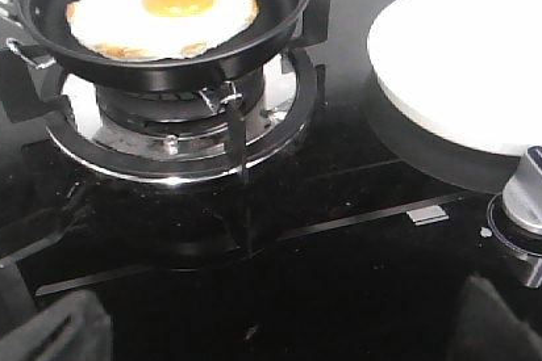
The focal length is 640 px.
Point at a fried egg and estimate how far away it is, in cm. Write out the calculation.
Pixel: (154, 13)
Edge pixels: (66, 15), (255, 15)
Size in the image = 255 − 66 = 189 px
Physical size ≈ 10.7 cm
Distance = focal length × physical size / size in the image = 640 × 10.7 / 189 = 36.2 cm
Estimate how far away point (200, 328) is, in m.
0.308
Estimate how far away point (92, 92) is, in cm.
40.9
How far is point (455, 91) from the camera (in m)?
0.428
